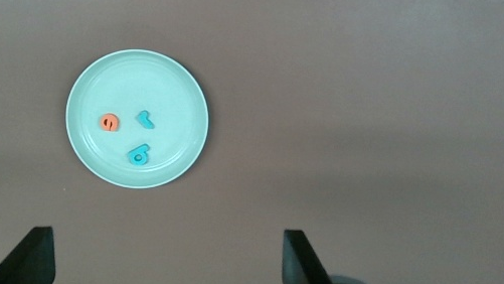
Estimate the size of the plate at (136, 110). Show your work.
Actual span ≈ 19.7 cm
Opposite edges: (66, 118), (207, 118)
Span in the image = 207 - 66 = 141 px
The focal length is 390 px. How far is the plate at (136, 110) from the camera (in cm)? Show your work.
Distance from the camera = focal length · actual span / span in the image = 390 · 19.7 / 141 = 54.5 cm
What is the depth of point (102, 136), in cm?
56.7
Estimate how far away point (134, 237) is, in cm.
59.7
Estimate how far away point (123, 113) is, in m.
0.562
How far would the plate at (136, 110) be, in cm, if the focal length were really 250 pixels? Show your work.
Distance from the camera = focal length · actual span / span in the image = 250 · 19.7 / 141 = 34.9 cm
